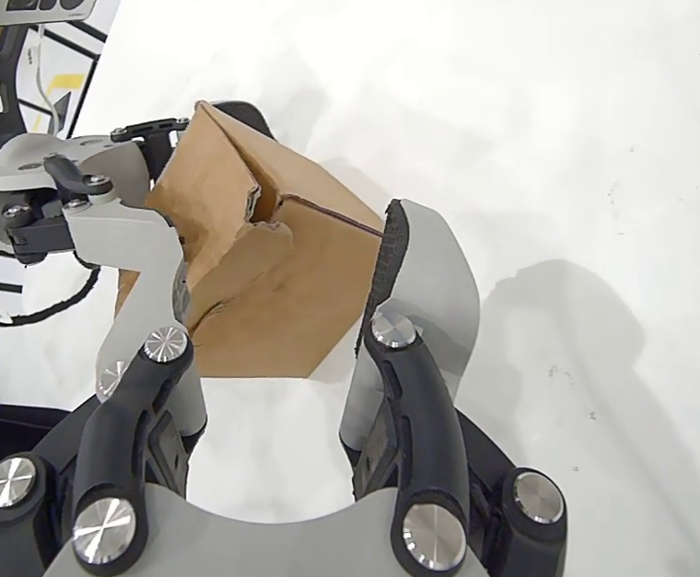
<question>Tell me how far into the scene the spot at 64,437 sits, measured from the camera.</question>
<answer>78 millimeters.</answer>
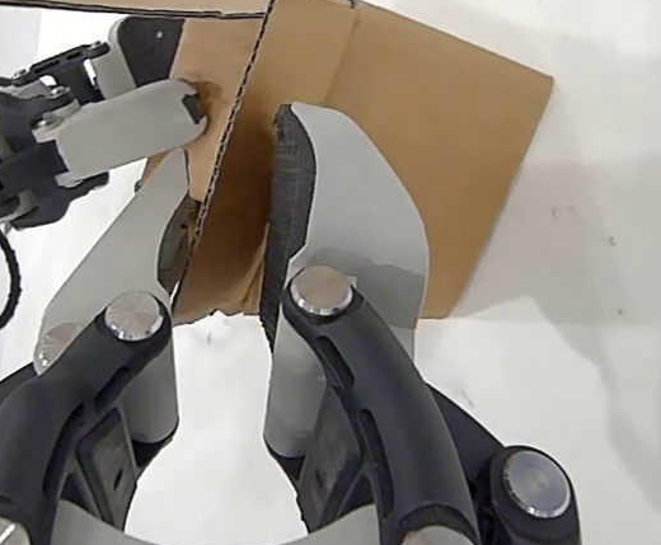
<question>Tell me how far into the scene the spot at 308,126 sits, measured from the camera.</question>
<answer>109 millimeters.</answer>
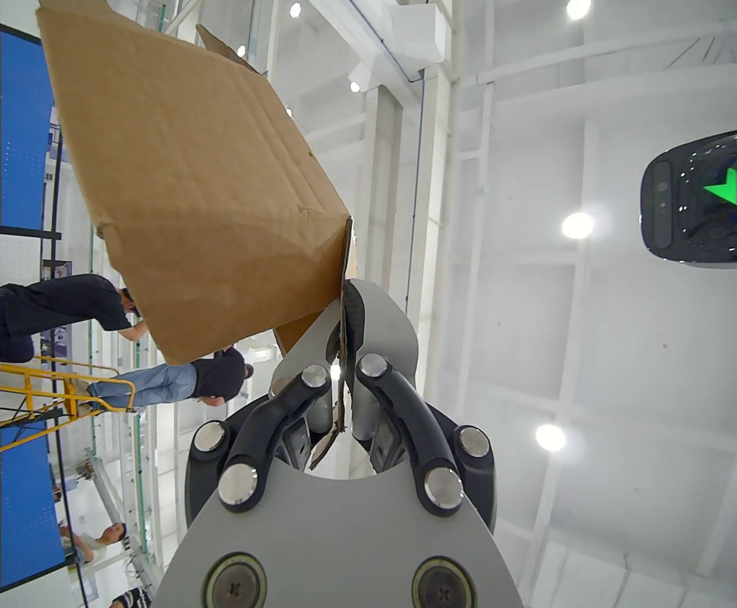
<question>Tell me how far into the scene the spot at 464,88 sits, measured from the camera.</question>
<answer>2806 millimeters.</answer>
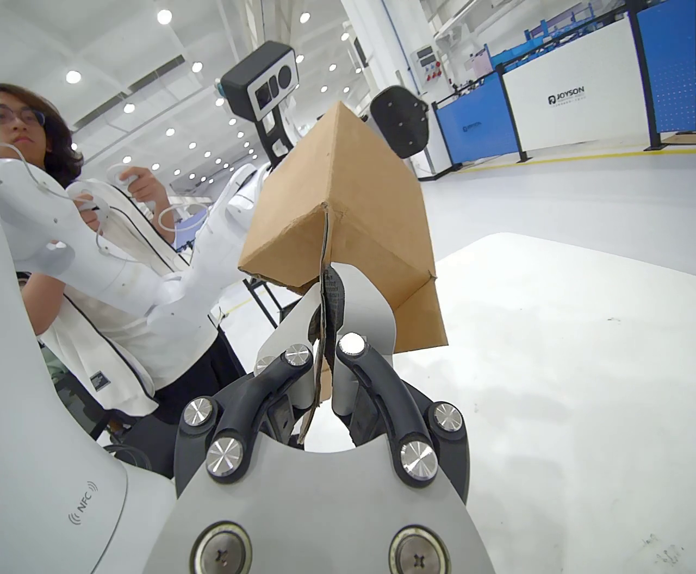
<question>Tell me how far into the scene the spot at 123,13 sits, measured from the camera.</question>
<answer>2778 millimeters.</answer>
